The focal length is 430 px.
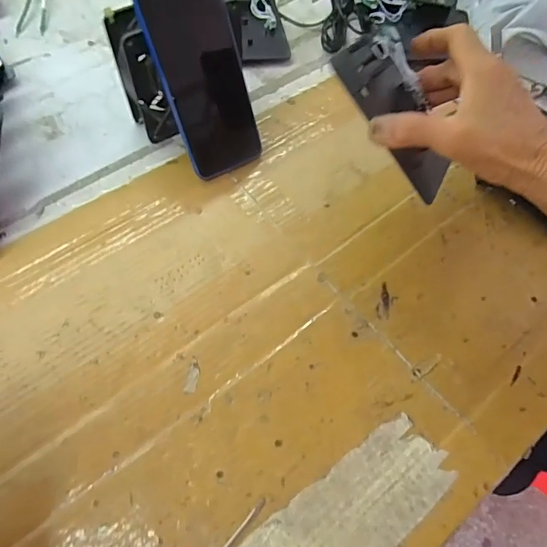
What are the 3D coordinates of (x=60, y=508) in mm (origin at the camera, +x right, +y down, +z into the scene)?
(-147, 163, 294)

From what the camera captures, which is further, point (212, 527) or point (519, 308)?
point (519, 308)

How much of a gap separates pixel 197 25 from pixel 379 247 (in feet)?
0.847

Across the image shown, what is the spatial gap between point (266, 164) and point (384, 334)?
218mm

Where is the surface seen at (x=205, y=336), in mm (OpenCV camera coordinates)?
(-57, 54, 362)

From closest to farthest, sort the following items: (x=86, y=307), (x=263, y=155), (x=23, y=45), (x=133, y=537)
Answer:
(x=133, y=537) < (x=86, y=307) < (x=263, y=155) < (x=23, y=45)

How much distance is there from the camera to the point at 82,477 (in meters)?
0.308

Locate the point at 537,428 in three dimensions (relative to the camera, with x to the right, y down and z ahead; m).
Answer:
(0.211, 0.124, 0.335)

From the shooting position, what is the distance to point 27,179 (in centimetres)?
43.1

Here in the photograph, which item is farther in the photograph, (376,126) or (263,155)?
(263,155)

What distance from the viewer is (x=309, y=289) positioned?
38.8 centimetres

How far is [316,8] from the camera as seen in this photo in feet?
2.028

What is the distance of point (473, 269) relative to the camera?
40.5cm

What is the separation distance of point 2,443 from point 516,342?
0.423 m

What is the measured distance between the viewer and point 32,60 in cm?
52.9

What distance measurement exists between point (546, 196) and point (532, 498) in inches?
41.35

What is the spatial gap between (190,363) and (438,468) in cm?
20.9

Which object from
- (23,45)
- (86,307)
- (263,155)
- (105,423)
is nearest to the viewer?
(105,423)

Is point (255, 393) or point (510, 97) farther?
point (255, 393)

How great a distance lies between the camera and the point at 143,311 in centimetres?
36.9

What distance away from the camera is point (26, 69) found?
52.0 centimetres

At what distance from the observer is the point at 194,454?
31.7cm

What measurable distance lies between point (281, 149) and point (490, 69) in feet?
0.743
